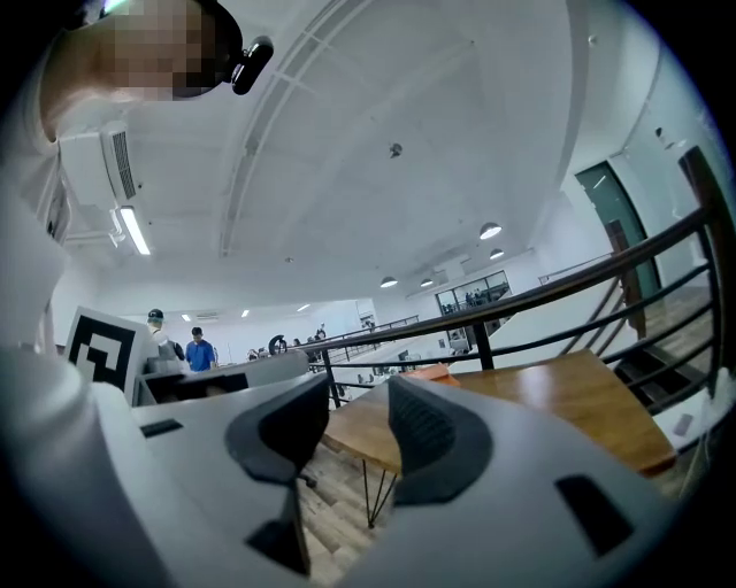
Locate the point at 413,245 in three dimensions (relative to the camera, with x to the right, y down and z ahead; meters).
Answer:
(1.303, -1.253, 4.425)

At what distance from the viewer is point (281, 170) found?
2044 mm

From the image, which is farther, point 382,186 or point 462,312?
point 382,186

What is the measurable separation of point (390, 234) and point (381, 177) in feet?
5.00

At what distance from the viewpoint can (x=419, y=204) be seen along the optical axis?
10.545 feet

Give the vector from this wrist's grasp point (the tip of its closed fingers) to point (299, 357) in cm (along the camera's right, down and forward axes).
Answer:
(-5.8, 1.3, 5.8)

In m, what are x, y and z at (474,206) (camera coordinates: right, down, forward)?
(2.452, -1.925, 3.269)

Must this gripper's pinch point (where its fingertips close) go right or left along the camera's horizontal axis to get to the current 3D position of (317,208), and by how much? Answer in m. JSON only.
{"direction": "left", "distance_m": 0.816}

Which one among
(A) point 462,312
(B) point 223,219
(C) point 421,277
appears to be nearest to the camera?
(A) point 462,312

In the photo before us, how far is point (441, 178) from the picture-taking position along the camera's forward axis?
266.7cm

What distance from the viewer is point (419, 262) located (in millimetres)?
5277

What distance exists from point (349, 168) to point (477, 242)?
4234mm

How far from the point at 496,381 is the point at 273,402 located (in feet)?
2.34

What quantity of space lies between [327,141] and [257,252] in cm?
267.1

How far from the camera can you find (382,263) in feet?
16.43

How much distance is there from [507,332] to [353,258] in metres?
3.72

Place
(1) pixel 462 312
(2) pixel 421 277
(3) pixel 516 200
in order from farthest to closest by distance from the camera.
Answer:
(2) pixel 421 277 → (3) pixel 516 200 → (1) pixel 462 312

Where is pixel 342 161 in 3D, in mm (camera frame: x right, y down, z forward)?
(-315, -1893, 2155)

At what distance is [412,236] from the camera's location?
4.10m

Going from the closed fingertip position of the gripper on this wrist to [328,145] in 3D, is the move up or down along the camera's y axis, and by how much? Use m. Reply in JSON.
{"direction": "up", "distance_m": 2.022}

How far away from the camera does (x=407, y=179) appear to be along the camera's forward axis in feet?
8.75

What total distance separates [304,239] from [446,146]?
10.286 ft

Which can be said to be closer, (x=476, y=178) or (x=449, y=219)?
(x=476, y=178)

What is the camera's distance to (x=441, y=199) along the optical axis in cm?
311.2

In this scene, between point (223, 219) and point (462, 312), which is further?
point (223, 219)

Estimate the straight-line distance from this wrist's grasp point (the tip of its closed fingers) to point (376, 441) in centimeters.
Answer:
47.0

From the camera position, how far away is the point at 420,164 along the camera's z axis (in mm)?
2412
